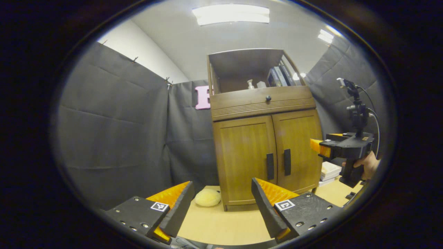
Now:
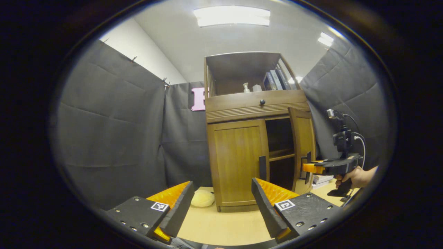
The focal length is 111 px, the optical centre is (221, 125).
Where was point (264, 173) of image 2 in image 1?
[272, 170]
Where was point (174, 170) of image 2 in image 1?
[180, 169]
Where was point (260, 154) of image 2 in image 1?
[267, 151]
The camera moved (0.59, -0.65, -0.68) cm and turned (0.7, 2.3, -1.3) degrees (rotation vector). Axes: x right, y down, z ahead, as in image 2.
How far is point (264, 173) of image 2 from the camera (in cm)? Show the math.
In image 1: (272, 170)
Lens distortion: too large to triangulate
Depth by eye ≈ 40.3 cm
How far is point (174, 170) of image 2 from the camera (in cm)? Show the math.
In image 1: (180, 169)
Lens distortion: too large to triangulate
Depth by eye ≈ 103.8 cm
